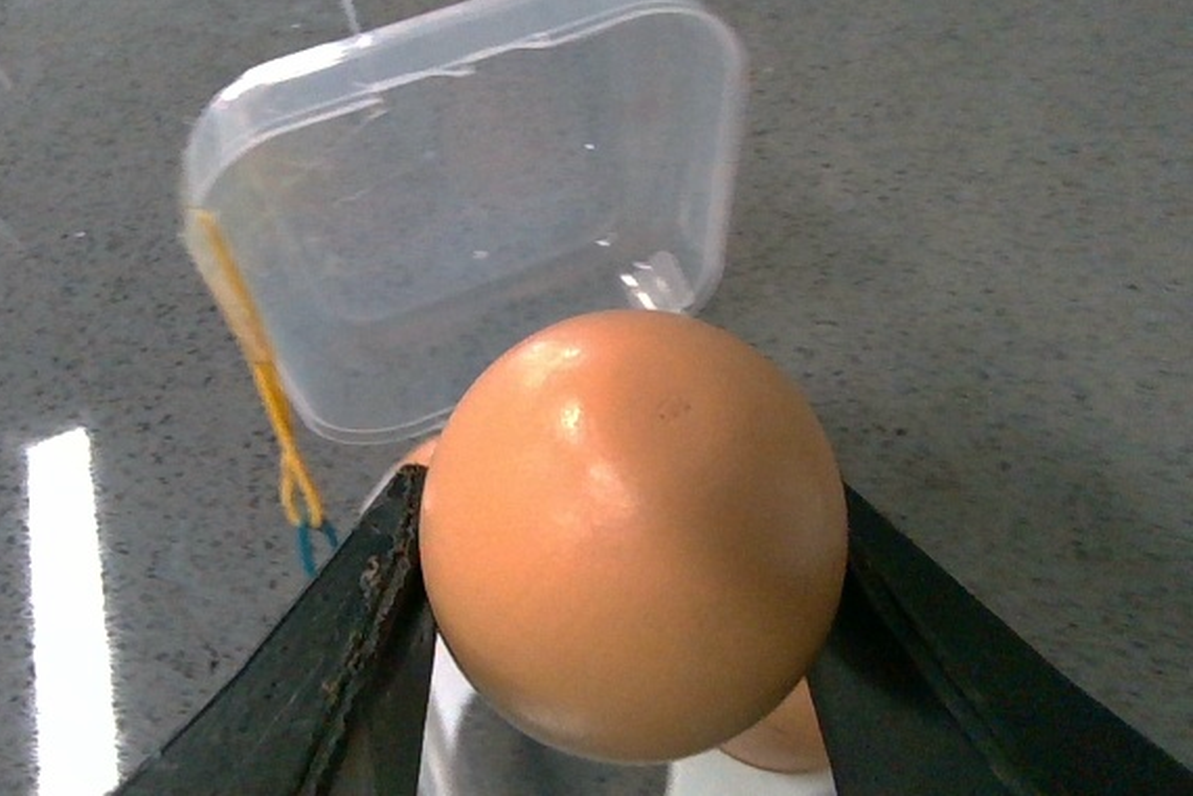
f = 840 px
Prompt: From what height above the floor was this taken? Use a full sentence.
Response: The camera is 203 millimetres above the floor.

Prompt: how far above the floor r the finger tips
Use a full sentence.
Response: To bring its tips level with the floor, the hand must descend 113 millimetres.

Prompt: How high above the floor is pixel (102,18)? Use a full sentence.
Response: Pixel (102,18) is 0 millimetres above the floor.

